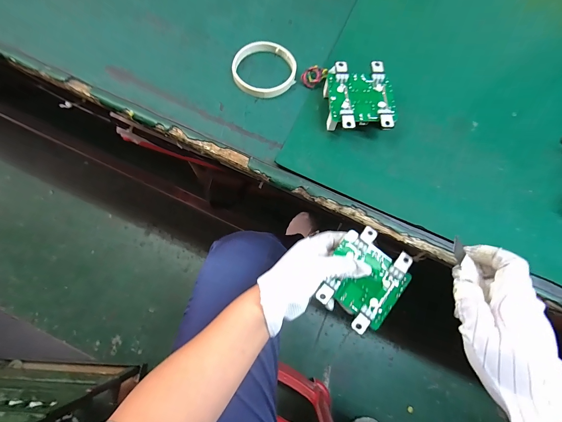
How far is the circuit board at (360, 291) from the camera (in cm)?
30.7
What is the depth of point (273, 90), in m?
0.377
